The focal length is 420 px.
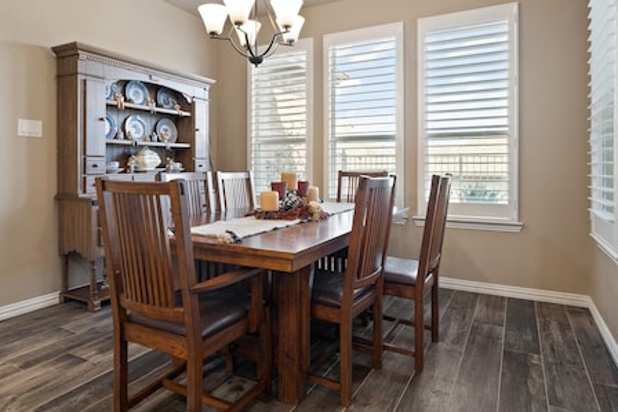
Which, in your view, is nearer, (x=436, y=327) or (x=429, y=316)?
(x=436, y=327)

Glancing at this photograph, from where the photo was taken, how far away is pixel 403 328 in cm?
293

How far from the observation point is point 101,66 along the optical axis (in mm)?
3257

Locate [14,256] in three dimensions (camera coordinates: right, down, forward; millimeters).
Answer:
(-2159, 370, 3030)

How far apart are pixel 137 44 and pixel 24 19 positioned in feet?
3.51

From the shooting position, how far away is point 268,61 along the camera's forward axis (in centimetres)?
462

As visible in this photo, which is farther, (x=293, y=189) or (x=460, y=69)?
(x=460, y=69)

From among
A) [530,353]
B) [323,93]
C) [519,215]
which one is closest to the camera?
[530,353]

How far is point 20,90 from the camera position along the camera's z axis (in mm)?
2985

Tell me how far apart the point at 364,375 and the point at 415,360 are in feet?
0.93

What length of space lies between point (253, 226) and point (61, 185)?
1.97 m

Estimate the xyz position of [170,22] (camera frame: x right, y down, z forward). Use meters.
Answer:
(-1.46, -1.93, 4.28)

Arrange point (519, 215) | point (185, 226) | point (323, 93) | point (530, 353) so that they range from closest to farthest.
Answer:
1. point (185, 226)
2. point (530, 353)
3. point (519, 215)
4. point (323, 93)

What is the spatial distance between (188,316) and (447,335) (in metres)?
1.92

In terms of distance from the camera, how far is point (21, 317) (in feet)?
9.88

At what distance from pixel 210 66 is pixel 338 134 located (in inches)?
71.6

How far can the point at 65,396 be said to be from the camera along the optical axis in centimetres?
200

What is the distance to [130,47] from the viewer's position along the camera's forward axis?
3849 mm

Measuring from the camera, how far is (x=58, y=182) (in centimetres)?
328

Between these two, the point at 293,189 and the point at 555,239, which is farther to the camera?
the point at 555,239

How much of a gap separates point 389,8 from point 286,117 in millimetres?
1491

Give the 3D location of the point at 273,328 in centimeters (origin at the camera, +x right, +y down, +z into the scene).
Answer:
(-18, 60, 213)

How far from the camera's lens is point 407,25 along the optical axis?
395 centimetres
